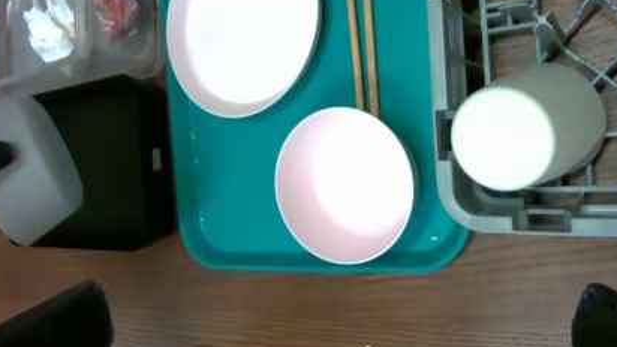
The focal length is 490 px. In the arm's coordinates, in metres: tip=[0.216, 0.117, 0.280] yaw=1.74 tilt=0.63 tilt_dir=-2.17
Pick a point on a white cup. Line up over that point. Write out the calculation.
White cup: at (515, 133)
Spot straight below the gripper: (504, 196)
Gap right in the image: about 0.007 m
Gap up in the image: about 0.033 m
Image right, in the arm's axes = (cos(yaw), sin(yaw)) = (cos(1.74), sin(1.74)) = (-0.168, 0.986)
Image up, in the arm's axes = (-sin(yaw), cos(yaw)) = (-0.986, -0.168)
Move = gap right * image right + gap up * image up = 0.007 * (-0.168, 0.986) + 0.033 * (-0.986, -0.168) = (-0.034, 0.001) m
New position = tip + move = (0.216, 0.117) + (-0.034, 0.001) = (0.182, 0.118) m
Distance to move = sqrt((-0.034)^2 + 0.001^2) = 0.034 m
Lined up before moving (within 0.02 m)? 0.034 >= 0.02, so no
